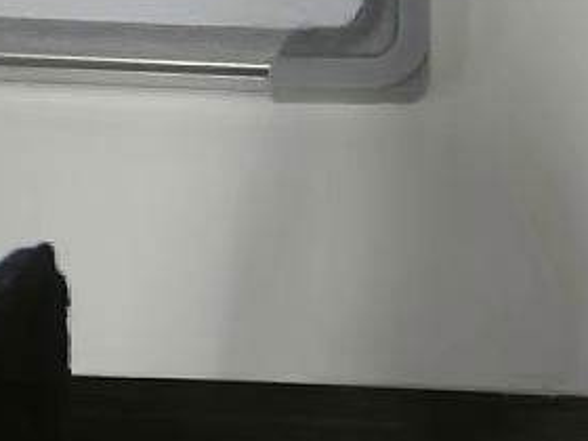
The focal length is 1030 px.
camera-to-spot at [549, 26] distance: 0.306 metres.
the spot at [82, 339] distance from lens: 0.297 metres.
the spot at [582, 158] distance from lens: 0.298 metres.
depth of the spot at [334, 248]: 0.297 metres.
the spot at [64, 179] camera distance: 0.305 metres.
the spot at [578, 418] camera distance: 0.302 metres.
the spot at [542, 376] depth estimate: 0.288 metres.
